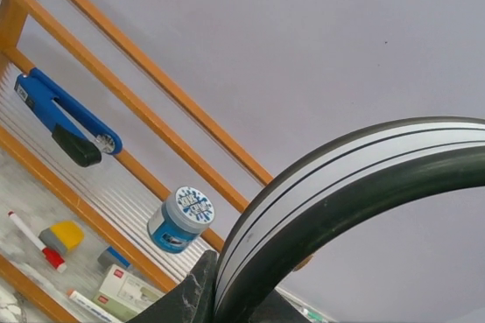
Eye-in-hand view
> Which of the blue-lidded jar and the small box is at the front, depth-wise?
the blue-lidded jar
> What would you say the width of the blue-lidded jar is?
61 mm
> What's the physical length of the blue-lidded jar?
91 mm
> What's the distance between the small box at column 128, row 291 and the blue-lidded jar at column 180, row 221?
158 mm
